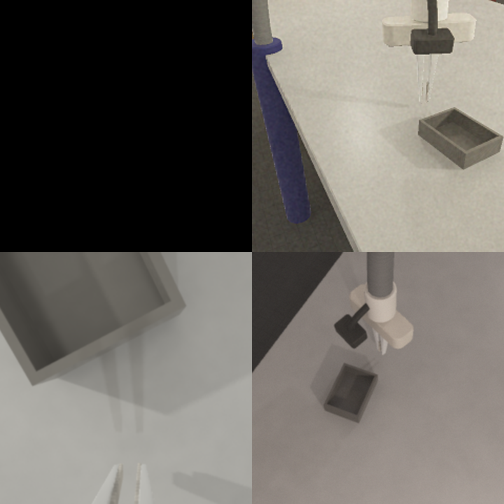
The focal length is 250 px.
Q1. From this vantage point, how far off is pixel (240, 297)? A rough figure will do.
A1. 126 mm

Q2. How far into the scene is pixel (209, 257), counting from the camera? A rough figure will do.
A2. 125 mm

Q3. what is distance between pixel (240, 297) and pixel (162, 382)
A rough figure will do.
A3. 62 mm

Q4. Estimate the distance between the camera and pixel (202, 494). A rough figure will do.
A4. 142 mm

